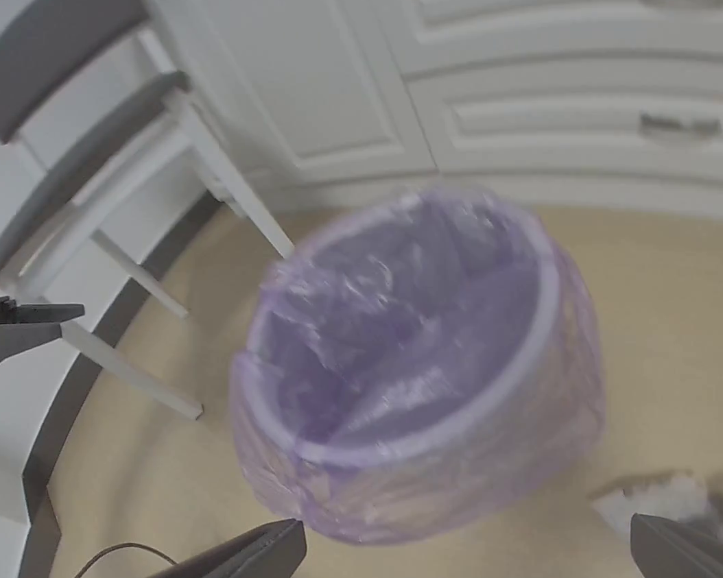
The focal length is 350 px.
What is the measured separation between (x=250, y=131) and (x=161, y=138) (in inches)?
16.43

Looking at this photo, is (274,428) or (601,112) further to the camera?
(601,112)

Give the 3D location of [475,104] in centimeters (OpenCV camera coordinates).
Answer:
(15.9, -28.9, 50.6)

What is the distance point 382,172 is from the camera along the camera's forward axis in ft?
2.385

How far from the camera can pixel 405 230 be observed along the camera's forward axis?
11.73 inches

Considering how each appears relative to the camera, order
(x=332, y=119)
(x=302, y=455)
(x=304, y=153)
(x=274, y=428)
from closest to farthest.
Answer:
(x=302, y=455) → (x=274, y=428) → (x=332, y=119) → (x=304, y=153)

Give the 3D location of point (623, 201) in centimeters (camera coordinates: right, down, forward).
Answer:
(41.4, -16.1, 47.6)

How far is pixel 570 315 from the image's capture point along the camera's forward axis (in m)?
0.173

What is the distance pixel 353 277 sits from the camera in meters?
0.307

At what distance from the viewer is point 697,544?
4.0cm

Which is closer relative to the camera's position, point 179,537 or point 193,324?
point 179,537

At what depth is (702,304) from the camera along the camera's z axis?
0.321 meters

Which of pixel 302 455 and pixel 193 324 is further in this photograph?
pixel 193 324

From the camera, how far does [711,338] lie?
289 mm

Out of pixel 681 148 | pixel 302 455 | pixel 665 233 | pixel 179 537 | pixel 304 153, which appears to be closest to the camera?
pixel 302 455

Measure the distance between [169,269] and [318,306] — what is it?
1.161 metres

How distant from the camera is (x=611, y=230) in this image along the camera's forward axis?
1.546 feet

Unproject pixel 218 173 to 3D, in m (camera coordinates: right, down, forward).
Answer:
(-0.201, -0.160, 0.494)

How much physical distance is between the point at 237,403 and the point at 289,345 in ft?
0.200

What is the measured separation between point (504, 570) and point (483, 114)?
608 mm

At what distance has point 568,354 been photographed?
0.166 metres

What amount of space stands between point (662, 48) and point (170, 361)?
1.080 m

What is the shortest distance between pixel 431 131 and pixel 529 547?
2.038 feet
